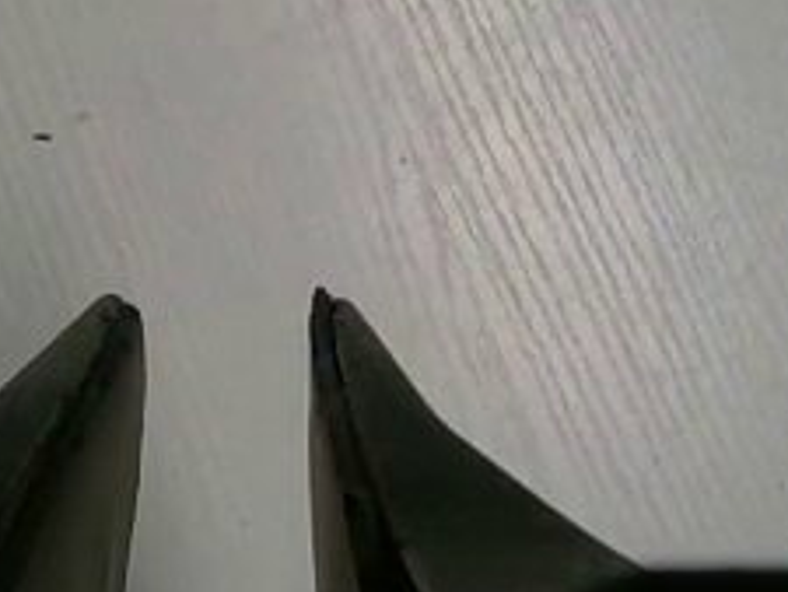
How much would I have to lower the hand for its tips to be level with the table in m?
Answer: 0.156 m.
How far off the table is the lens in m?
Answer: 0.306 m.
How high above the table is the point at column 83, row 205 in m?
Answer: 0.000 m.
